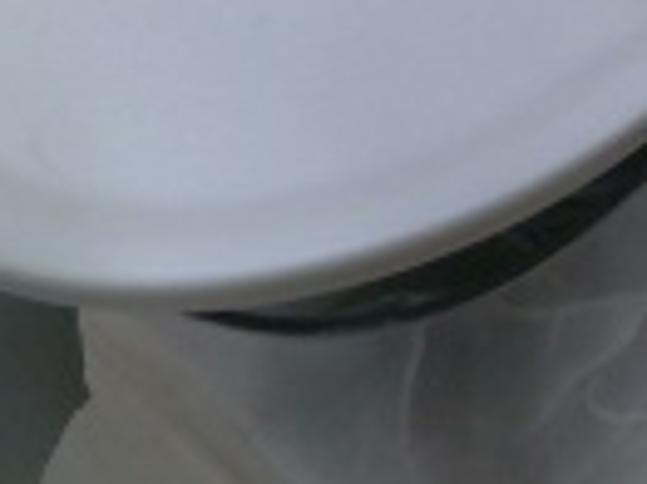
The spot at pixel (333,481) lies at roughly 0.132 m from the camera.
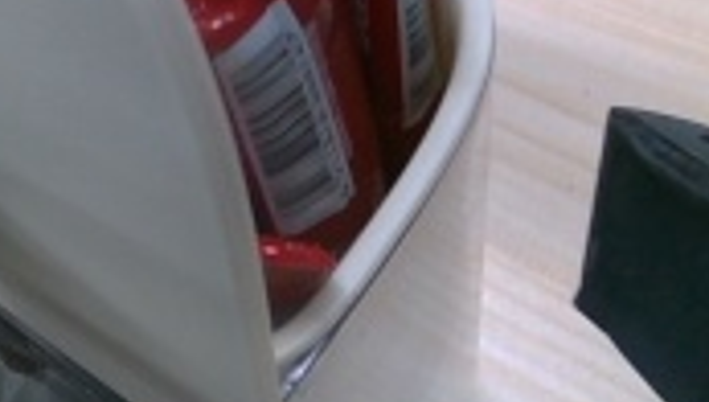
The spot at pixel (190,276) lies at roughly 0.069 m from the camera.
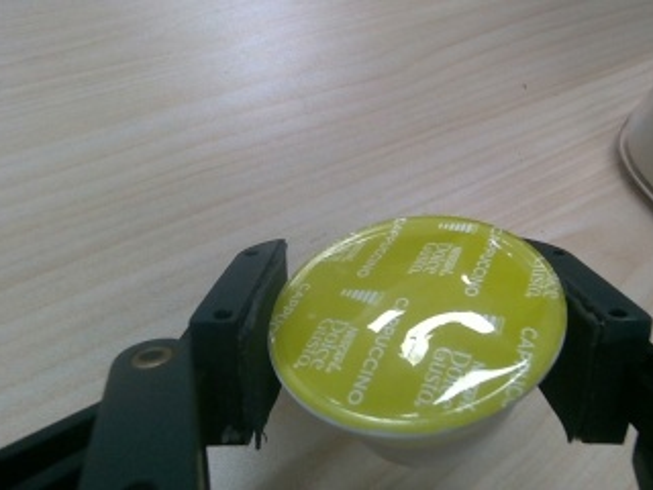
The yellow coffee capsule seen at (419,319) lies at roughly 0.074 m from the camera.
